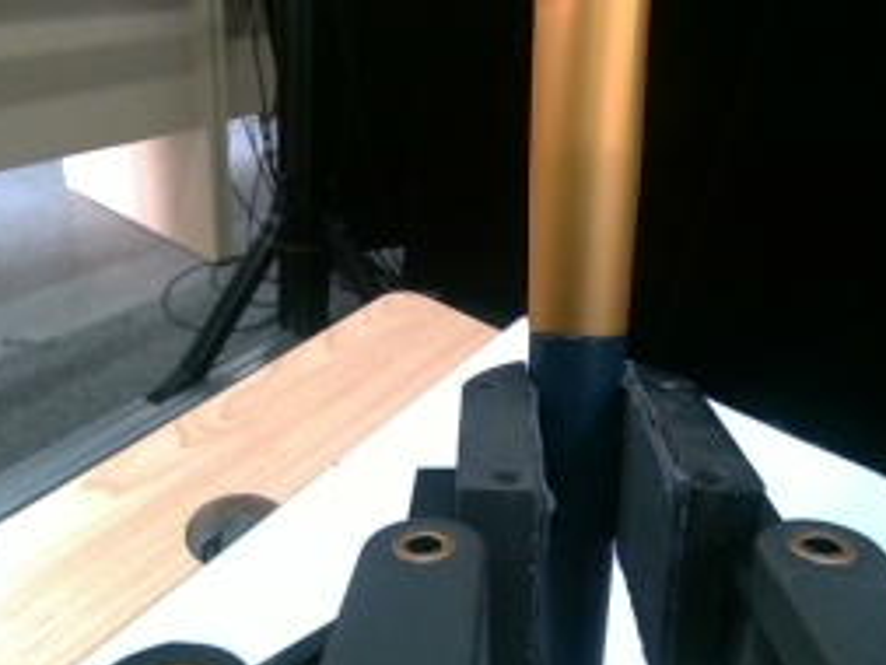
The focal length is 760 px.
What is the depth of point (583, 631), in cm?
11.3
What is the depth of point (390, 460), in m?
0.40
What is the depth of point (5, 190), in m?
1.88
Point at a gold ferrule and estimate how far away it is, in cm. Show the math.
Location: (593, 292)
Edges: (529, 165), (638, 169)
Apparent span = √((638 − 529)² + (169 − 165)²) = 109 px
True span ≈ 1.3 cm
Distance from the camera = focal length × true span / apparent span = 760 × 1.3 / 109 = 9.1 cm
